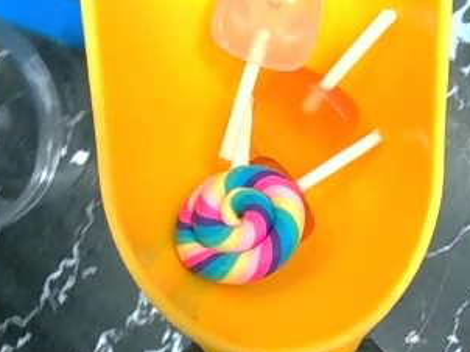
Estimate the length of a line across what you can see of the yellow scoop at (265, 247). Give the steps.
Actual size: about 5.3 cm
Edge pixels: (119, 247), (425, 247)
Size in pixels = 425 - 119 = 306 px
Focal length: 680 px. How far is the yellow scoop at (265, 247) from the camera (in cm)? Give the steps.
Depth = focal length * actual size / size in pixels = 680 * 5.3 / 306 = 11.8 cm
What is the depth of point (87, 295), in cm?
31.4
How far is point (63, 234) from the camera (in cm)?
30.8
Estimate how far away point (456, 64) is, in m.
0.287
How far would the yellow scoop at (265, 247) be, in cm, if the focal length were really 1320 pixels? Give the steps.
Depth = focal length * actual size / size in pixels = 1320 * 5.3 / 306 = 22.9 cm
